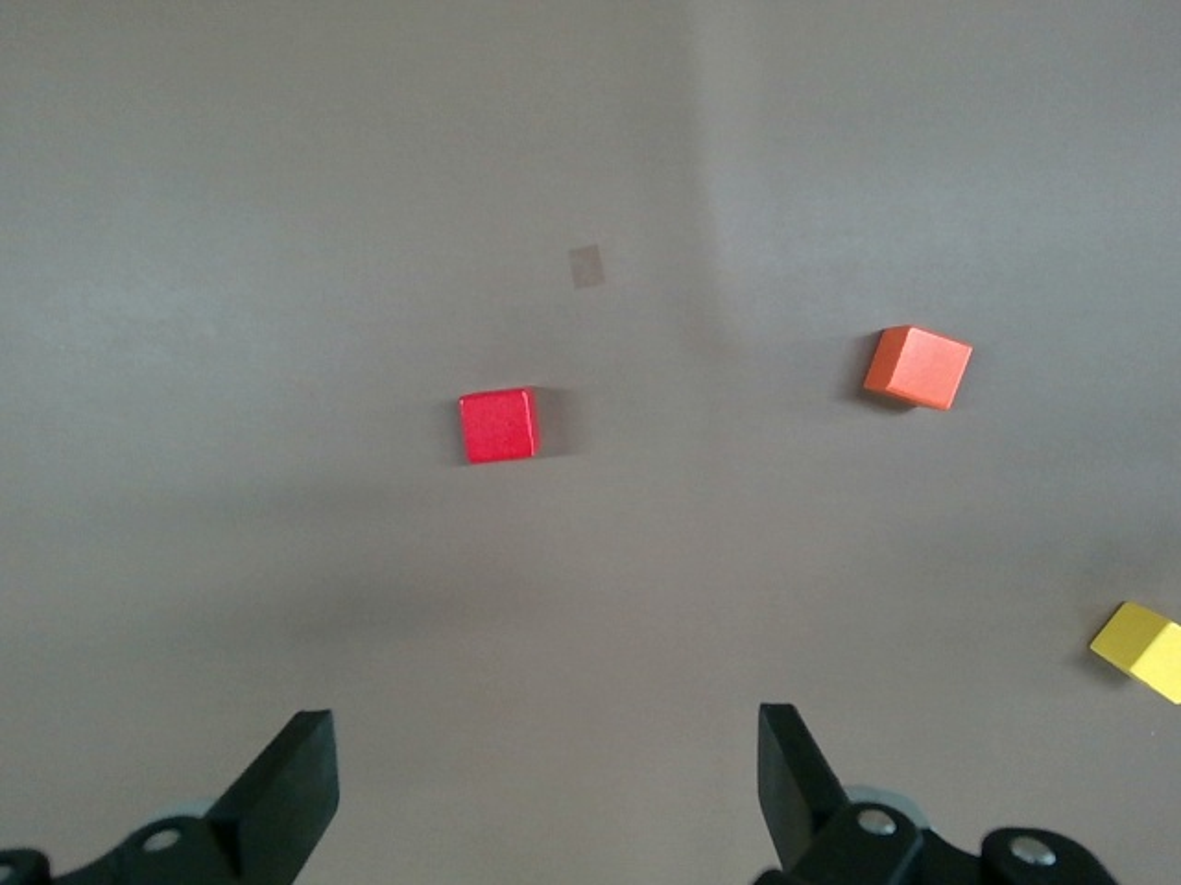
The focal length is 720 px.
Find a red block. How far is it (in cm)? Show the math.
Pixel: (499, 419)
Opposite edges: (463, 429), (535, 421)
Size in pixels = √((535 − 463)² + (429 − 421)²) = 72 px
Physical size ≈ 5.2 cm
Distance = focal length × physical size ÷ size in pixels = 720 × 5.2 ÷ 72 = 52.0 cm
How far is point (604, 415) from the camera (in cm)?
56.3
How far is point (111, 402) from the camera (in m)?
0.560
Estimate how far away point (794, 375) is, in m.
0.558
